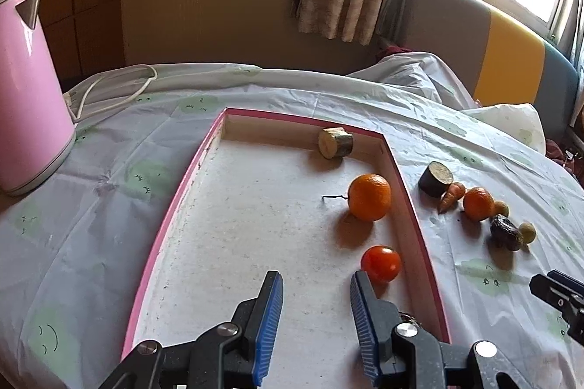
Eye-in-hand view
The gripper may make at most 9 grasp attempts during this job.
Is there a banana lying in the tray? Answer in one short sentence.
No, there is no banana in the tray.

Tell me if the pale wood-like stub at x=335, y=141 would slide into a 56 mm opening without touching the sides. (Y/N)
Y.

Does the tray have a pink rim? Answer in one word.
Yes

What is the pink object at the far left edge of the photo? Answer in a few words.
A pink electric kettle

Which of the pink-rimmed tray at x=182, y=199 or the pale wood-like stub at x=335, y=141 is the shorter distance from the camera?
pink-rimmed tray

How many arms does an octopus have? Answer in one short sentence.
An octopus has eight arms.

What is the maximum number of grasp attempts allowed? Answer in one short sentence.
At most 9 grasp attempts are allowed.

